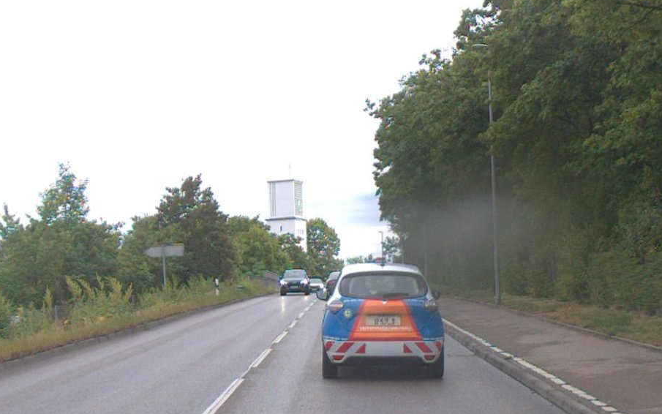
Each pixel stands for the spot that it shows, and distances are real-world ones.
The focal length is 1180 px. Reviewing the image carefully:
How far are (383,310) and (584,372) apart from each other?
8.90ft

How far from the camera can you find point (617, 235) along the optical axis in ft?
107

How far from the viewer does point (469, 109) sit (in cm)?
4928

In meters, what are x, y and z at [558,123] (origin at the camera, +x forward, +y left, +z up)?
(34.09, -6.60, 2.30)

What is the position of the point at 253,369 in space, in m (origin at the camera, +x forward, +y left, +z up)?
(17.95, 1.18, -2.35)

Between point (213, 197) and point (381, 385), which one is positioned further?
point (213, 197)

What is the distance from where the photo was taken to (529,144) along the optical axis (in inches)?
1408

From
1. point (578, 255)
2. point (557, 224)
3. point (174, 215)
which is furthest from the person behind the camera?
point (174, 215)

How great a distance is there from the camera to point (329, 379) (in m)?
15.8

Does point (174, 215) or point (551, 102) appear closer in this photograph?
point (551, 102)

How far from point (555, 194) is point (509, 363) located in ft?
84.9

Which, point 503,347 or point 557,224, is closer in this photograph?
point 503,347

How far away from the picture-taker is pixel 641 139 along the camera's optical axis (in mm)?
25779

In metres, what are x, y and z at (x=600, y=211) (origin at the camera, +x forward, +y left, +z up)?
(33.96, -7.80, -0.13)

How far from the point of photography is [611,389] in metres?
13.1

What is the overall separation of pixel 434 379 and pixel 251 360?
15.4 ft

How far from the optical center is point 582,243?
107ft

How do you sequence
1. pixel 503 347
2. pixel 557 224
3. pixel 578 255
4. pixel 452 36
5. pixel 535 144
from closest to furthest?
pixel 503 347 → pixel 578 255 → pixel 535 144 → pixel 557 224 → pixel 452 36

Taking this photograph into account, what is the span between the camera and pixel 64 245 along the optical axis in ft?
175

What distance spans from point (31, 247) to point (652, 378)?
4320 centimetres

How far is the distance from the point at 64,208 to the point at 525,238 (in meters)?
23.7

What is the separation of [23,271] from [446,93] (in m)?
20.1

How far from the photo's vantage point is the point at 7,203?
52.3 metres
